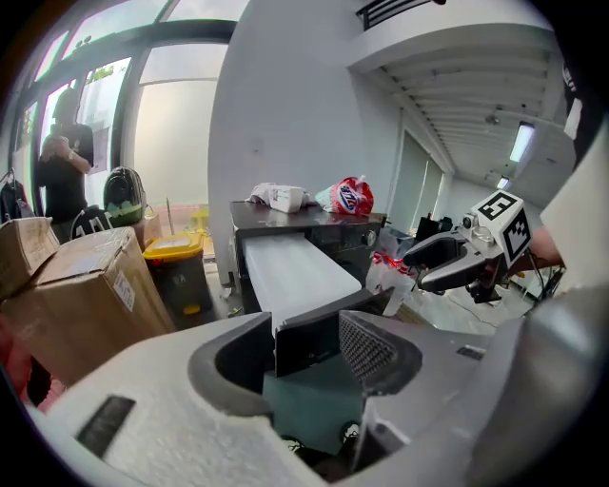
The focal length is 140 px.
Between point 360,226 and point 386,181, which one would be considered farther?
point 386,181

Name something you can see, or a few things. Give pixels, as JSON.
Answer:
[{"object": "person", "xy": [65, 163]}]

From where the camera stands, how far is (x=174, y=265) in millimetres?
676

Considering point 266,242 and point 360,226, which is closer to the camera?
point 266,242

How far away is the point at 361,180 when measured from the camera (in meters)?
0.601

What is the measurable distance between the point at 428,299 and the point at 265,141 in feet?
9.196

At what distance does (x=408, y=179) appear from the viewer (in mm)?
2288

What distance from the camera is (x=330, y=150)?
126.8 centimetres

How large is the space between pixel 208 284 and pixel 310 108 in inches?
74.40

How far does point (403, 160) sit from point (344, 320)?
298.2cm

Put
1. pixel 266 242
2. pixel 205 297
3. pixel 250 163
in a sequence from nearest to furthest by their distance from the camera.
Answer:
pixel 266 242 < pixel 205 297 < pixel 250 163

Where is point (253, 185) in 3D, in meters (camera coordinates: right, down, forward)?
(-0.409, -0.455, 1.083)

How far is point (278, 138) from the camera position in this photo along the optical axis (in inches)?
40.06

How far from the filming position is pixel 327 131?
117.2 centimetres

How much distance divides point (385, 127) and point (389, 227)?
4.789 ft

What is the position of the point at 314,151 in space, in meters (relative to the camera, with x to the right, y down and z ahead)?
(0.096, -0.841, 1.201)

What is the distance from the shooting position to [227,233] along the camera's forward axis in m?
1.113

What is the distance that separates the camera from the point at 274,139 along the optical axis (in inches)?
39.58
